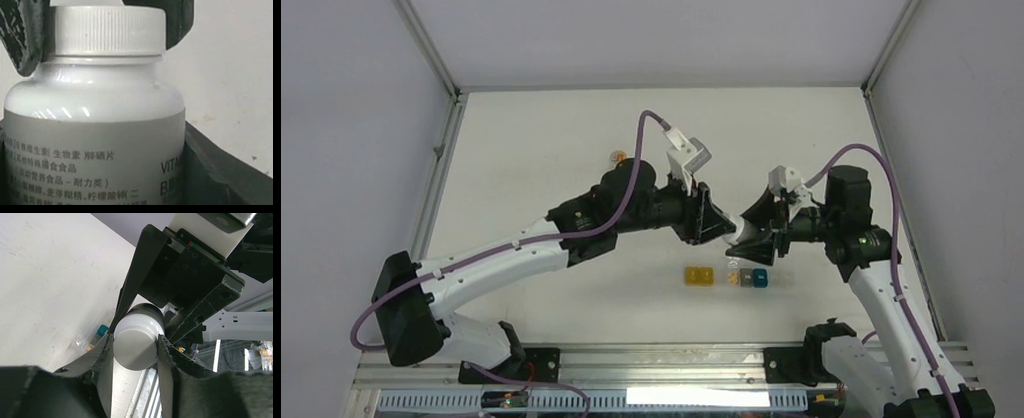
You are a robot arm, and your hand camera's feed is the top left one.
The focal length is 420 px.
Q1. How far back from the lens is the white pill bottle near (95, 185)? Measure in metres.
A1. From the viewpoint of this photo, the white pill bottle near (95, 185) is 0.095 metres away.

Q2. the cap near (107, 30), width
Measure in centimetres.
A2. Width-wise, the cap near (107, 30) comes in at 1.2 centimetres.

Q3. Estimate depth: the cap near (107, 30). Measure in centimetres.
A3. From the lens, the cap near (107, 30) is about 9.7 centimetres away.

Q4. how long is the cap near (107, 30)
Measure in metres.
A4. The longest visible dimension of the cap near (107, 30) is 0.029 metres.

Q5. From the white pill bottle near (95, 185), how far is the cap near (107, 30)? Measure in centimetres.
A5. distance from the white pill bottle near (95, 185) to the cap near (107, 30) is roughly 3.6 centimetres

